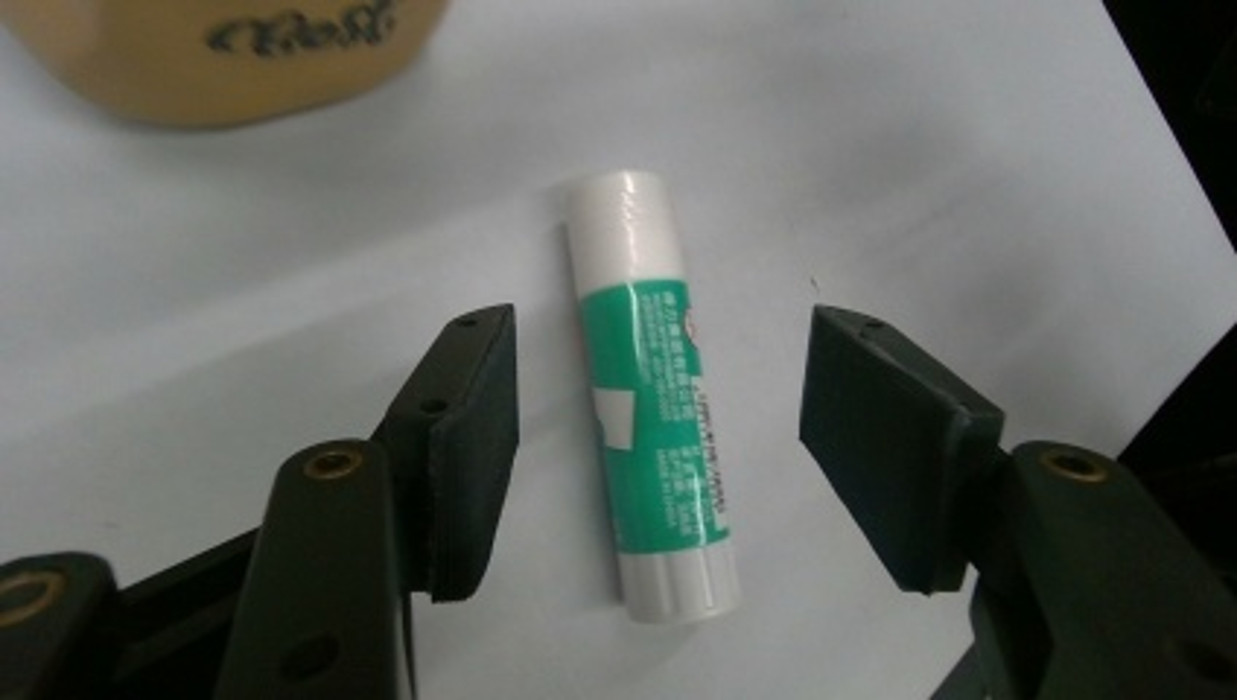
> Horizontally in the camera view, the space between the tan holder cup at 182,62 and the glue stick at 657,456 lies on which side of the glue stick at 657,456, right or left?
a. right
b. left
b.
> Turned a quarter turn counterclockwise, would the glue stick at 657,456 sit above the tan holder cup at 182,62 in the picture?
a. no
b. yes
b.
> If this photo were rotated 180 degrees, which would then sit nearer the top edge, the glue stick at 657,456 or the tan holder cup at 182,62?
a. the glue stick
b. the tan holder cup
a.
